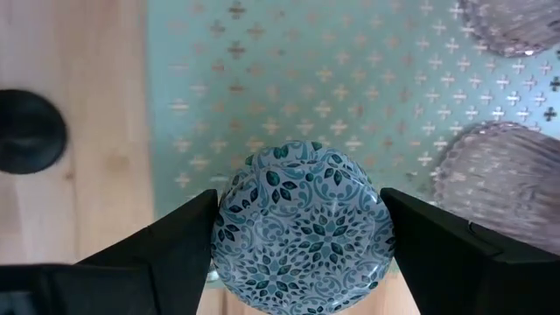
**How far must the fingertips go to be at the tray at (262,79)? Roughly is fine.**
My estimate: 2 in.

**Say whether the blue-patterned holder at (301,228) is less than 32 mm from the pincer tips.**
yes

